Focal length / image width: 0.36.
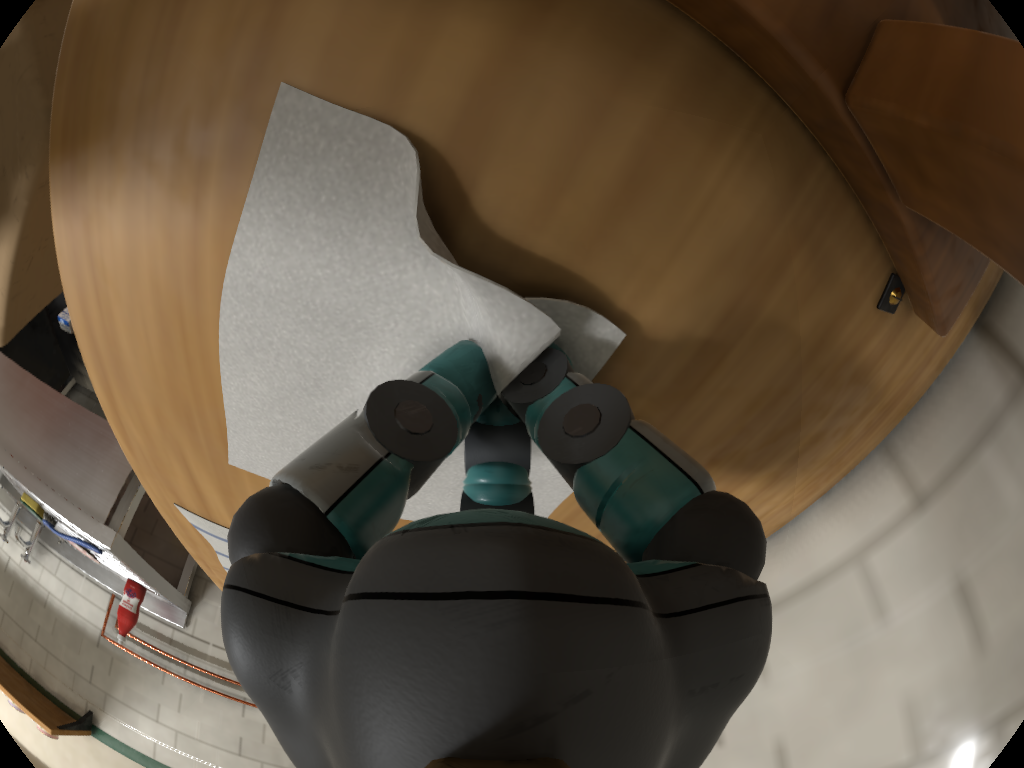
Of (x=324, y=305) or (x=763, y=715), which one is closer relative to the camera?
(x=324, y=305)

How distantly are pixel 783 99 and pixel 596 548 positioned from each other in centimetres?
13.4

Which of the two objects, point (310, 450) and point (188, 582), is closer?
point (310, 450)

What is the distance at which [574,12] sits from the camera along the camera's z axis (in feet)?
0.197

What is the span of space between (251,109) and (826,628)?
501 millimetres

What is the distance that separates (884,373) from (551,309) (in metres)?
0.238

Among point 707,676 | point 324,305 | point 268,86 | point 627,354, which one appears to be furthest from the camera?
point 627,354

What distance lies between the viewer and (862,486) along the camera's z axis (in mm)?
225

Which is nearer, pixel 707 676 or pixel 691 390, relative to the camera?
pixel 707 676

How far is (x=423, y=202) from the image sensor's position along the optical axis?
0.313ft

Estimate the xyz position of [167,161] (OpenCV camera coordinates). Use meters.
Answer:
(-0.116, -0.075, 0.069)

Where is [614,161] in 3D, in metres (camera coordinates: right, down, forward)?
(0.029, -0.064, 0.090)

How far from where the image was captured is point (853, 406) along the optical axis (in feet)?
0.565

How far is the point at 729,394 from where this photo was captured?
154 millimetres

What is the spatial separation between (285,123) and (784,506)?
40.2 cm

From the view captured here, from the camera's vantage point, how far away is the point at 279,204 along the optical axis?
3.47 inches

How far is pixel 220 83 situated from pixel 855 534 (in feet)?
1.610

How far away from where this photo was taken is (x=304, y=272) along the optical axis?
0.104m

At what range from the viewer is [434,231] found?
0.092 metres

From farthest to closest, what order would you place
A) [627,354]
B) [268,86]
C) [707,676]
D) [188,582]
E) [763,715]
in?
[188,582], [763,715], [627,354], [268,86], [707,676]

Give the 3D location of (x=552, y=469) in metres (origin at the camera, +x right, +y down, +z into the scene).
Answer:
(0.019, 0.040, 0.170)

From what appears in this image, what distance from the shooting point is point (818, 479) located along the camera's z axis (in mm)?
232

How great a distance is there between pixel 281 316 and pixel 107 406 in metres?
0.185
